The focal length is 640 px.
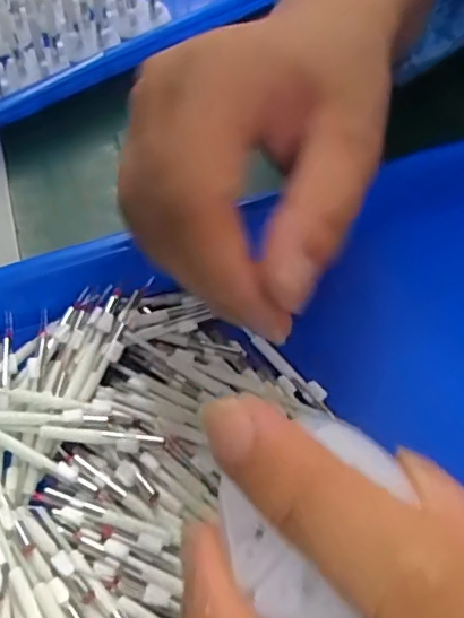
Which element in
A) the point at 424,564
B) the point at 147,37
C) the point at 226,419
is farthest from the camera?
the point at 147,37

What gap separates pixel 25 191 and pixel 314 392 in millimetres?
185

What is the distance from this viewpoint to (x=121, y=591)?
0.207 metres

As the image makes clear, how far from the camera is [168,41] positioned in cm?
37.5

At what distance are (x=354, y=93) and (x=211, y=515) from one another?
14.9 centimetres

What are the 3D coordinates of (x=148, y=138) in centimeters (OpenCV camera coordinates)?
(-2.7, -5.5, 20.0)

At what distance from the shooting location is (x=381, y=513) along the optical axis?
112 millimetres

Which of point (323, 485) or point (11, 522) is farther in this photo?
point (11, 522)

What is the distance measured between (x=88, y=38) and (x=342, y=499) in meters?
0.358

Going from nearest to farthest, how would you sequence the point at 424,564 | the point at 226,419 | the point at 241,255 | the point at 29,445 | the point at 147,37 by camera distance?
the point at 424,564, the point at 226,419, the point at 241,255, the point at 29,445, the point at 147,37

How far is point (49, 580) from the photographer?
20.4 centimetres

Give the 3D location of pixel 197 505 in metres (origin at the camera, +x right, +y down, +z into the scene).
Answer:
(-0.013, 0.067, 0.228)

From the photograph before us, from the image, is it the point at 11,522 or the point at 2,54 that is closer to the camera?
the point at 11,522

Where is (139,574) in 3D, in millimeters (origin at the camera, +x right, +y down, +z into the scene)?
(-30, 83, 209)

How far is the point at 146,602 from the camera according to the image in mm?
204

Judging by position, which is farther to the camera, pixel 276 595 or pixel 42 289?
pixel 42 289

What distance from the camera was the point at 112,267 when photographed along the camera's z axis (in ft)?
0.917

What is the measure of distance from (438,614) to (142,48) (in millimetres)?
342

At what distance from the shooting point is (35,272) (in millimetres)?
272

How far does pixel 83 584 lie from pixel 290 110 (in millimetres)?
160

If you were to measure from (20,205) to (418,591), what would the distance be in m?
0.277

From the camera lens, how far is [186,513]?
0.228 meters

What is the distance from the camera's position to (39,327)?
28.1cm
